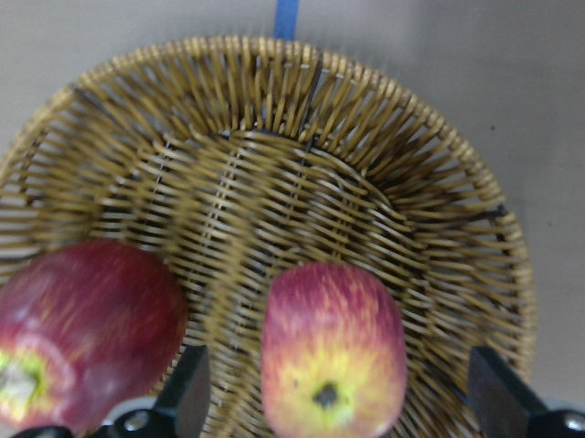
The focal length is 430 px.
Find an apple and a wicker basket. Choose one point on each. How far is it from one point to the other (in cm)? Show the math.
Apple: pixel (334, 350), depth ≈ 16.4 cm
Wicker basket: pixel (244, 159), depth ≈ 22.4 cm
Offset across the image ≈ 9.2 cm
Depth offset = 22.4 − 16.4 = 6.0 cm
Distance = √(offset across the image² + depth offset²) = √(9.2² + 6.0²) = 11.0 cm
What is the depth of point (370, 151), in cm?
20.9
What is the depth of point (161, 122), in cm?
21.8
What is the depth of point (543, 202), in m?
0.223
